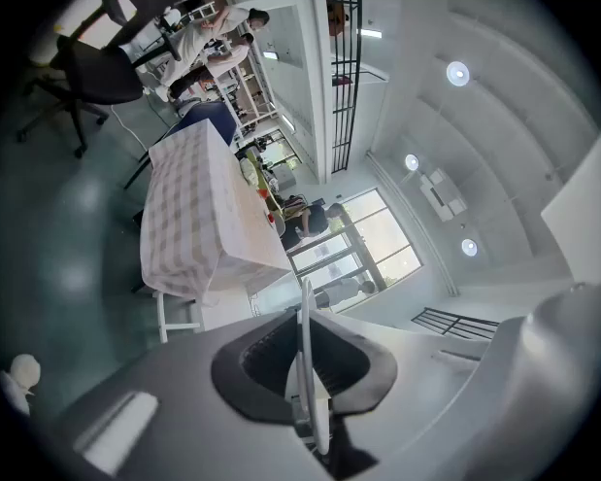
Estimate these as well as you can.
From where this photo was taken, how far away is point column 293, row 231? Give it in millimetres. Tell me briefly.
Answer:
From the lens, point column 293, row 231 is about 2034 mm away.
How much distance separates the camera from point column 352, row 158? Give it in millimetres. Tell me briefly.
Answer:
From the viewpoint of this photo, point column 352, row 158 is 4991 mm away.
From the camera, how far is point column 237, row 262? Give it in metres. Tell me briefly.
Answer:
The camera sees point column 237, row 262 at a depth of 0.379 m.
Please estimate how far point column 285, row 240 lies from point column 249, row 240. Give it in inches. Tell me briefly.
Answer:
Going straight from point column 285, row 240 to point column 249, row 240 covers 62.8 in.
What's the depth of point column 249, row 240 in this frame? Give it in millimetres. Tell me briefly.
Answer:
The camera is separated from point column 249, row 240 by 463 mm.
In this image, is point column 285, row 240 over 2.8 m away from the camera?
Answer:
Nope.
